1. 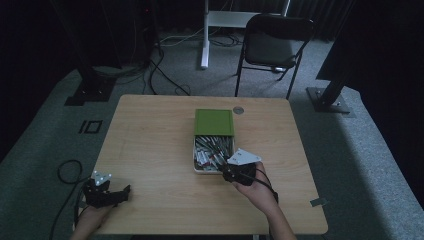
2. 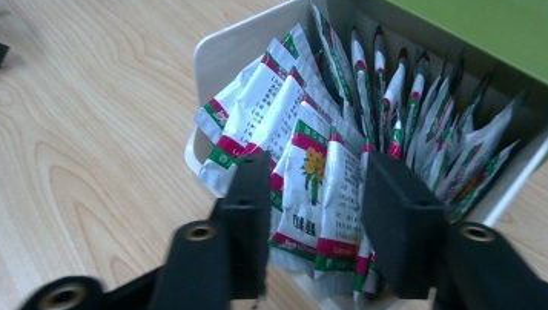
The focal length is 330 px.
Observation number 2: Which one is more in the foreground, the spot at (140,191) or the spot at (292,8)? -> The nearer one is the spot at (292,8).
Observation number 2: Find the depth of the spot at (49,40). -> 33.7 centimetres or so.
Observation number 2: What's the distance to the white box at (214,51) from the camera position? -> It's about 16.2 centimetres away.
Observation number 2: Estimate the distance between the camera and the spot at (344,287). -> It's roughly 14.0 centimetres from the lens.
